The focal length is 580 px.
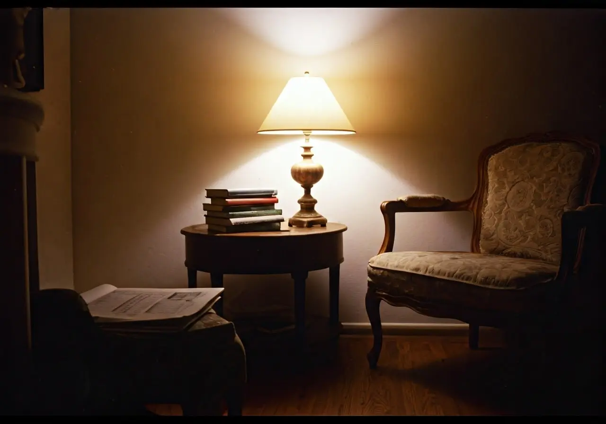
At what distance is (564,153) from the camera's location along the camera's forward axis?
2.12 meters

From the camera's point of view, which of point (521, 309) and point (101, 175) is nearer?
point (521, 309)

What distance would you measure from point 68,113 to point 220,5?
146cm

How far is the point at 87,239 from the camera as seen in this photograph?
8.79 feet

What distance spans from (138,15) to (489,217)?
1.75m

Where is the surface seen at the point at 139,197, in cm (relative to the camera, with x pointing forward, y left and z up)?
(265, 75, 7)

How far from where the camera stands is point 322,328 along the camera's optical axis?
2.36 m

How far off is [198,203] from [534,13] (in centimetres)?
167

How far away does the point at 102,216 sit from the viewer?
8.75 feet

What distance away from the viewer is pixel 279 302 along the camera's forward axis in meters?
2.64

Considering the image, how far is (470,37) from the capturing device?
248 cm

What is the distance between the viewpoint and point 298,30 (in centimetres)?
253

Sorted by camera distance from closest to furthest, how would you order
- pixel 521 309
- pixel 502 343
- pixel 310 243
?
1. pixel 521 309
2. pixel 310 243
3. pixel 502 343

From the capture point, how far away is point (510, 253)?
6.94 ft

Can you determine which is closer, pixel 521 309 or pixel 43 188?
pixel 521 309

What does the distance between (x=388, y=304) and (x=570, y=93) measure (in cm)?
119

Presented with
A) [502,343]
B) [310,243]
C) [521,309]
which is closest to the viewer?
[521,309]

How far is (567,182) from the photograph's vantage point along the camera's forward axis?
6.83 feet

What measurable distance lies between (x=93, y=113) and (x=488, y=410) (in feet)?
6.68

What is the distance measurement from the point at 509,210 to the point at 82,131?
1.87m

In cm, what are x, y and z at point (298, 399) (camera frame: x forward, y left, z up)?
(185, 1, -60)

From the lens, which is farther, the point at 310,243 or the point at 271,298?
the point at 271,298

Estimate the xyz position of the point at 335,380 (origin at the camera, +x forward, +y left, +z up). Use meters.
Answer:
(2.02, -0.11, -0.59)
